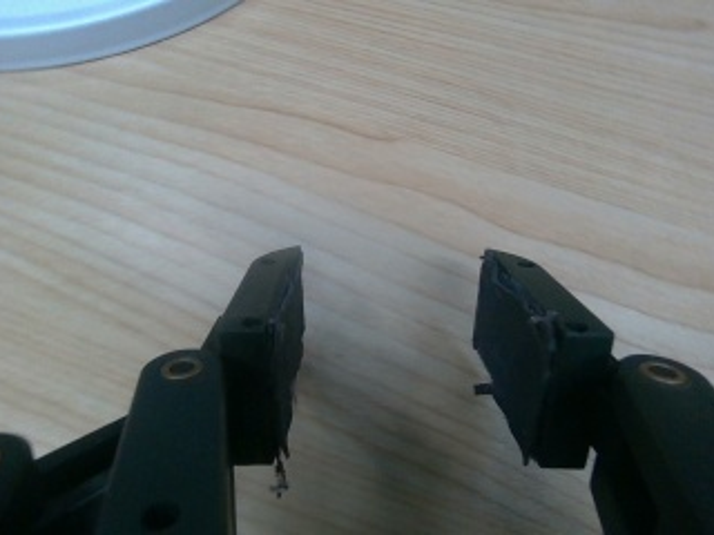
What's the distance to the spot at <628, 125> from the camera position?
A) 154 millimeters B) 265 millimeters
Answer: A) 154 millimeters
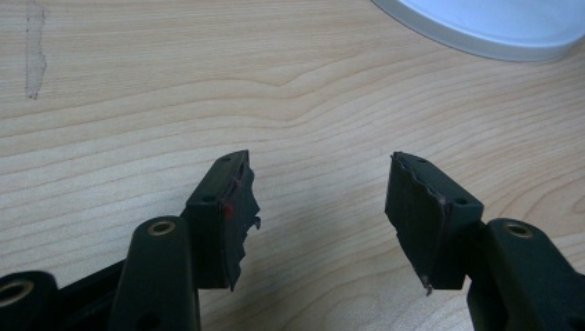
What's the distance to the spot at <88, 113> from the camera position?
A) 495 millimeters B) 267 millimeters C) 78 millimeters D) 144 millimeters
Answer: D) 144 millimeters
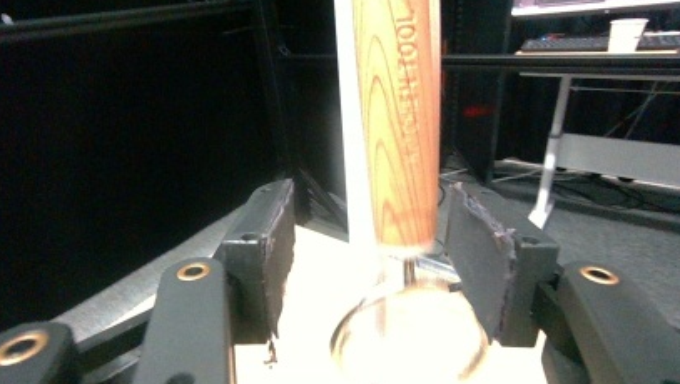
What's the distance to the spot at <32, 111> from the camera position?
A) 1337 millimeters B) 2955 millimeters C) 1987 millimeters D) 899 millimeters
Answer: D) 899 millimeters
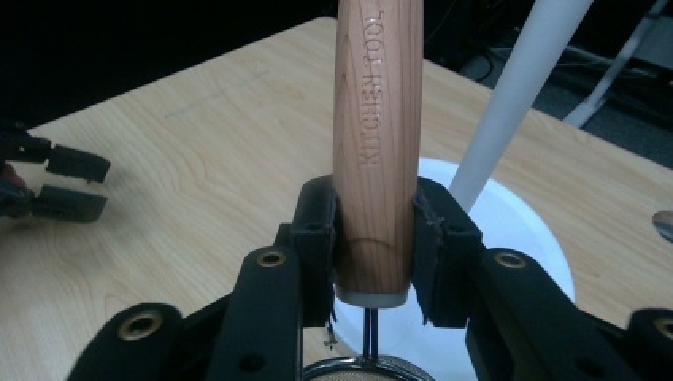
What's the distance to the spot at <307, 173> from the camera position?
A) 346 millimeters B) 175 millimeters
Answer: A) 346 millimeters
